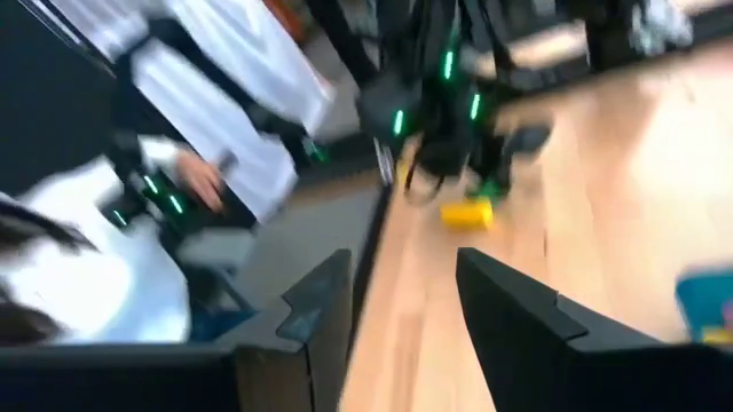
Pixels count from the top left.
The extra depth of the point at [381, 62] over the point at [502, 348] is 13.8 inches.
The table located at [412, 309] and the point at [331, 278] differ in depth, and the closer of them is the point at [331, 278].
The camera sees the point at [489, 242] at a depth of 18.8 inches.
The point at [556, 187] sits 18.9 inches from the camera.
